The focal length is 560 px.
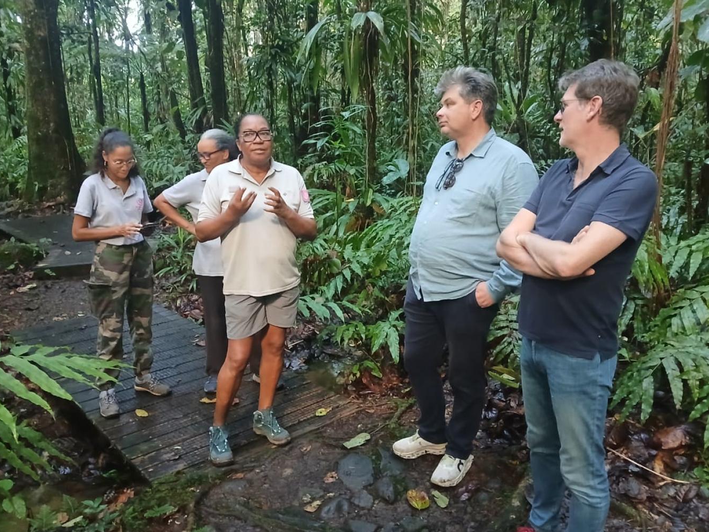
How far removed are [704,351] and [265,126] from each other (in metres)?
2.62

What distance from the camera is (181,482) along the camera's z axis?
3.05m

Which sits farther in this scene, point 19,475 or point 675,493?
point 19,475

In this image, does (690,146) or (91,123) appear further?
(91,123)

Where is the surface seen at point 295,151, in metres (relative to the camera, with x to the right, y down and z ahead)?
(-0.94, -1.85, 9.06)

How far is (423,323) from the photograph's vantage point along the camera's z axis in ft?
9.51

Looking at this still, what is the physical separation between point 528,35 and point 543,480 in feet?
18.6

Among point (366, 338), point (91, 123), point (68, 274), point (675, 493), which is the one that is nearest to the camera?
point (675, 493)

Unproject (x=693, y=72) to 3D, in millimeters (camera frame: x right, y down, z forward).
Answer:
(2029, -1160, 3378)

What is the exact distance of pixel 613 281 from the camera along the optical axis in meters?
1.94

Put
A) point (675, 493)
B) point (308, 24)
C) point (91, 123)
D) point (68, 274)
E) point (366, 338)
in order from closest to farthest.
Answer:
point (675, 493) → point (366, 338) → point (68, 274) → point (308, 24) → point (91, 123)

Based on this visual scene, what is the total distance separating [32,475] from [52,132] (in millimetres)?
9226

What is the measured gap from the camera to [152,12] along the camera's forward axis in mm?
15239

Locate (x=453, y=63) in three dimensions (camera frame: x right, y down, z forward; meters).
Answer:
(1.64, -3.35, 9.33)

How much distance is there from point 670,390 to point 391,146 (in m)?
4.84

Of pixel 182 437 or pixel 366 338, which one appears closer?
pixel 182 437

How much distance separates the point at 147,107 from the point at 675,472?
17499 millimetres

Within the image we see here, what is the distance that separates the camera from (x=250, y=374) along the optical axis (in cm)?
427

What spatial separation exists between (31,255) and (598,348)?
24.3ft

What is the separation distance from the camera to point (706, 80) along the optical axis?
370cm

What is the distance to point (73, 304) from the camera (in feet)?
20.2

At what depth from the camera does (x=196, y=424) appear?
11.9 ft

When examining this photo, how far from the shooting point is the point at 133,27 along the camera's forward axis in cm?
1772
